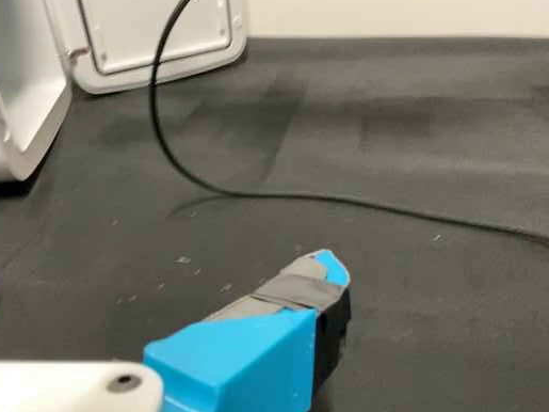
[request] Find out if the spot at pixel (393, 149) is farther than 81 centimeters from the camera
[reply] no
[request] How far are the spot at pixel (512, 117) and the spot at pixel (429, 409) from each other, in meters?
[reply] 0.40 meters
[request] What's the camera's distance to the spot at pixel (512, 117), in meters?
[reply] 0.54 meters
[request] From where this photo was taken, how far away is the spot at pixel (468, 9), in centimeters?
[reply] 78 centimeters
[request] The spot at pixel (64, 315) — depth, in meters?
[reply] 0.29 meters
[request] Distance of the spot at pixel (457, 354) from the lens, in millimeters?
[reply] 262 millimeters
